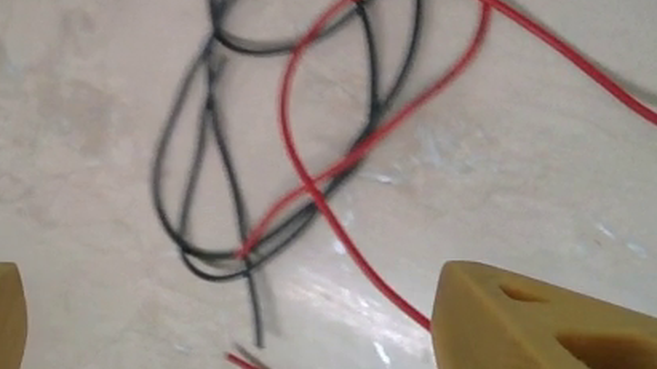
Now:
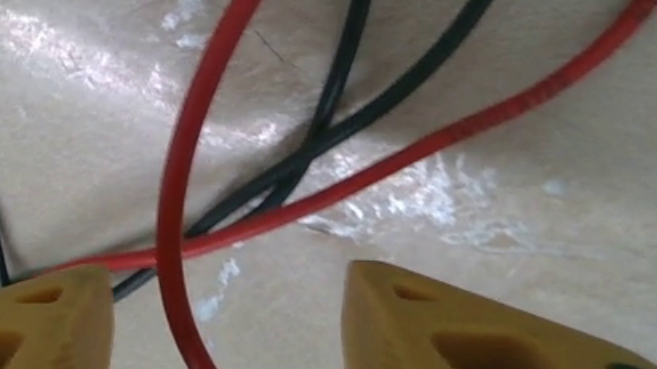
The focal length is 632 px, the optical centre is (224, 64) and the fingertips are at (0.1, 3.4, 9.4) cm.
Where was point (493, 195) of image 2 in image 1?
[454, 144]
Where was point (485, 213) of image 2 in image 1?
[454, 155]
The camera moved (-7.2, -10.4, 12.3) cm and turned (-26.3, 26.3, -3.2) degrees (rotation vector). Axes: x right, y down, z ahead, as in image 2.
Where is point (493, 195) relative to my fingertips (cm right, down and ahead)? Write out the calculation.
Match in image 1: (454, 144)
Lens distortion: small
Without the rotation = (454, 144) rotated by (26.3, -26.3, 3.2) degrees = (156, -152)
Parallax in y = -152 - 195 = -347 px
Pixels from centre = -152 - 64 = -216 px
Depth = (focal length * move down - pixels from centre * move ahead) / parallax = (632 * (-10.4) - (-216) * 12.3) / (-347) = (-6572.8 - (-2656.8)) / (-347) = -3916 / (-347) = 11.3 cm
Right of the camera = (x - centre x) * depth / focal length = (493 - 224) * 11.3 / 632 = 4.8 cm
Down from the camera = (y - centre y) * depth / focal length = (195 - 64) * 11.3 / 632 = 2.3 cm
Offset = (right, down, depth) - fingertips = (4.8, 2.3, 11.3) - (0.1, 3.4, 9.4) = (4.7, -1.1, 1.9) cm
Between the fingers? no
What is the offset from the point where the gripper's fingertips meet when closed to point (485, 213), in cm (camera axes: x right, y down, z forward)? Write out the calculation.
Match in image 1: (454, 155)
Lens distortion: small
Without the rotation = (454, 155) rotated by (26.3, -26.3, 3.2) degrees = (155, -140)
Parallax in y = -140 - 213 = -353 px
Pixels from centre = -140 - 64 = -204 px
Depth = (focal length * move down - pixels from centre * move ahead) / parallax = (632 * (-10.4) - (-204) * 12.3) / (-353) = (-6572.8 - (-2509.2)) / (-353) = -4063.6 / (-353) = 11.5 cm
Right of the camera = (x - centre x) * depth / focal length = (485 - 224) * 11.5 / 632 = 4.7 cm
Down from the camera = (y - centre y) * depth / focal length = (213 - 64) * 11.5 / 632 = 2.7 cm
Offset = (right, down, depth) - fingertips = (4.7, 2.7, 11.5) - (0.1, 3.4, 9.4) = (4.6, -0.7, 2.1) cm
Between the fingers? no
